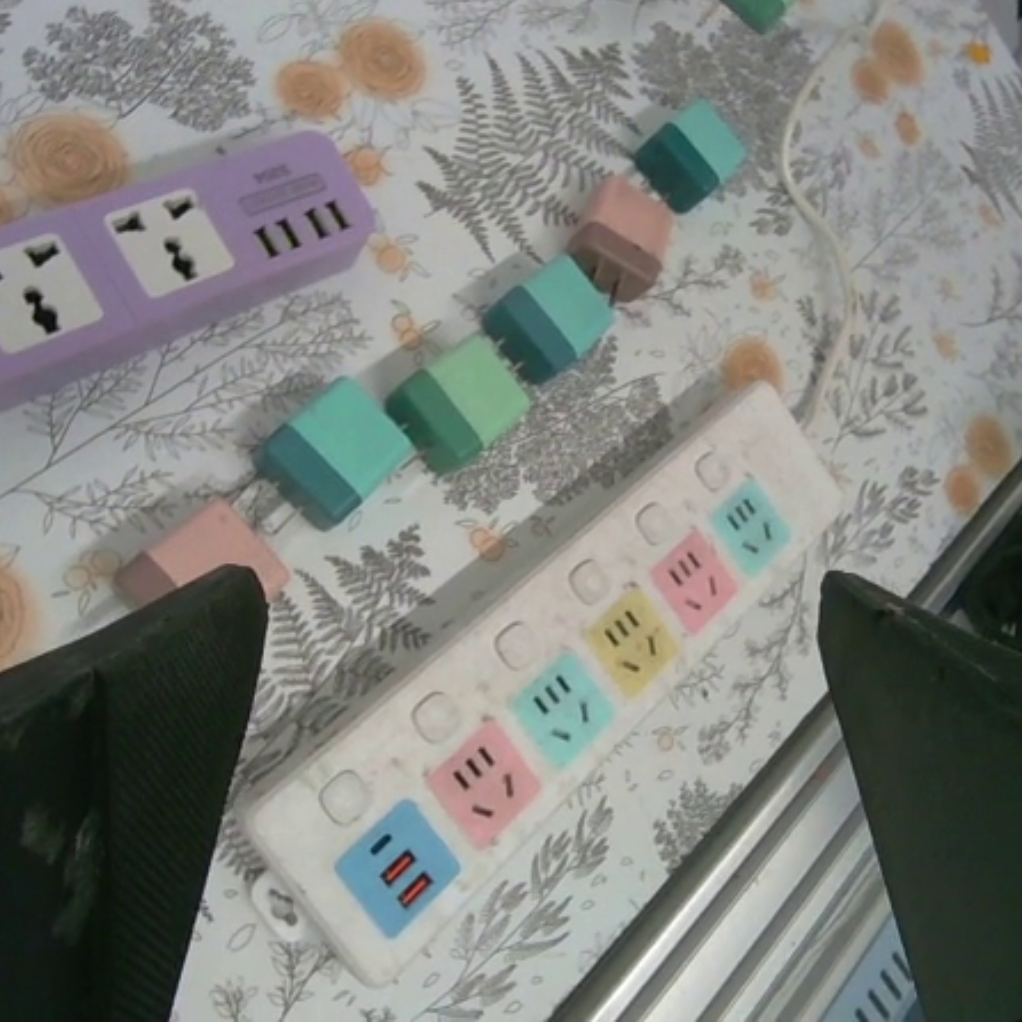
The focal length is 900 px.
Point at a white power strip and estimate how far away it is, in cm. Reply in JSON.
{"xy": [397, 814], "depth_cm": 31.3}
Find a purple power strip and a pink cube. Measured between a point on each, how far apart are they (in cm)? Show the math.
Purple power strip: at (37, 301), depth ~ 29.7 cm
Pink cube: at (622, 237), depth ~ 41.6 cm
Gap across the image ~ 21.3 cm
Depth gap = 41.6 - 29.7 = 11.9 cm
Straight-line distance = sqrt(gap across the image**2 + depth gap**2) = sqrt(21.3**2 + 11.9**2) = 24.4 cm
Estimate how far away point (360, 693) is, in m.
0.35
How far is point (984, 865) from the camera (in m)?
0.09
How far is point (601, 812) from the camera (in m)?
0.38
